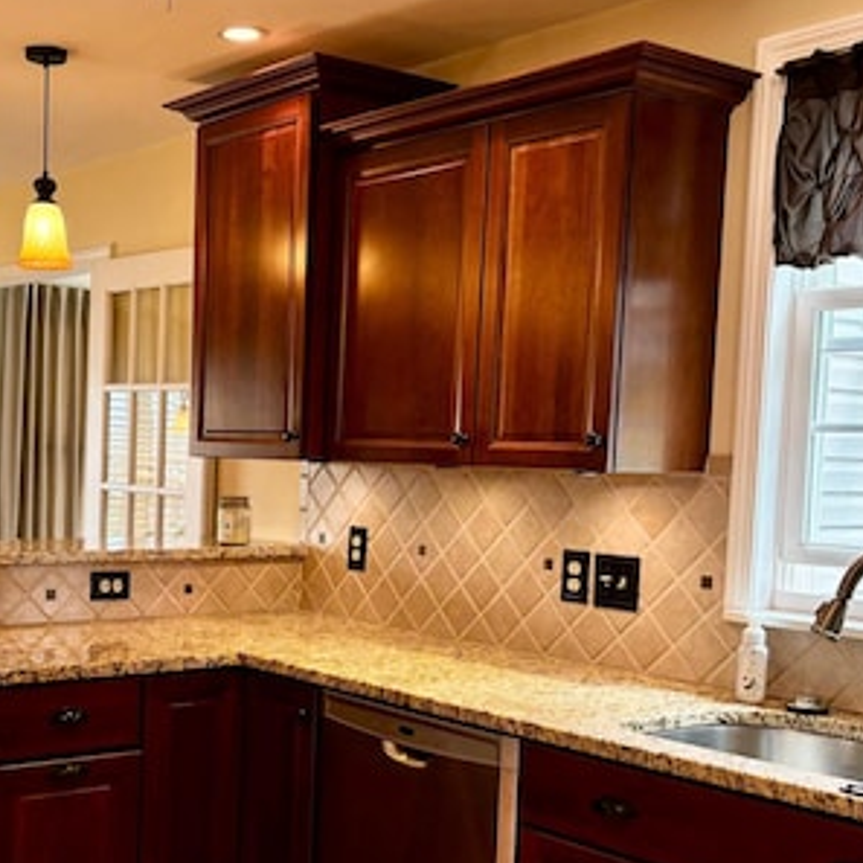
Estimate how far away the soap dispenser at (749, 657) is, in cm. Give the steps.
Endpoints: (755, 620), (749, 704)
Actual span ≈ 17.2 cm
Span in pixels = √((755 - 749)² + (704 - 620)²) = 84 px
Focal length ≈ 1370 px
Distance from the camera = focal length · actual span / span in pixels = 1370 · 17.2 / 84 = 280.5 cm
